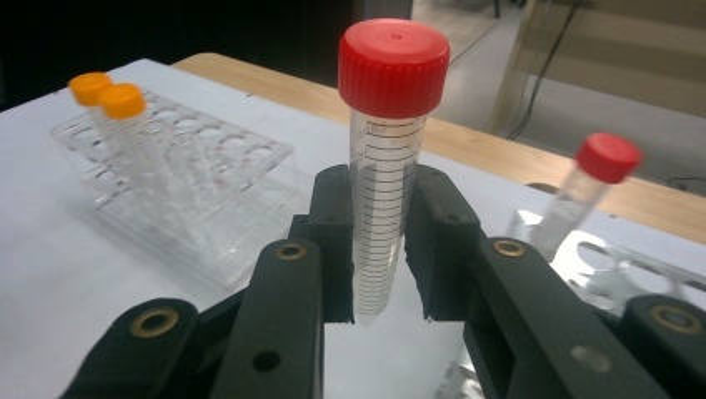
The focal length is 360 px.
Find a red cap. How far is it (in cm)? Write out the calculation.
Pixel: (393, 52)
Edge pixels: (338, 68), (447, 68)
Size in the image = 447 - 338 = 109 px
Physical size ≈ 1.8 cm
Depth = focal length · physical size / size in the image = 360 · 1.8 / 109 = 5.9 cm
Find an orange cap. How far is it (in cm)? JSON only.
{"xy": [87, 85], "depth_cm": 19.8}
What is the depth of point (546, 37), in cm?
121.6
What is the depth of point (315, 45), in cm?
140.0
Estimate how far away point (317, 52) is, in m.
1.42
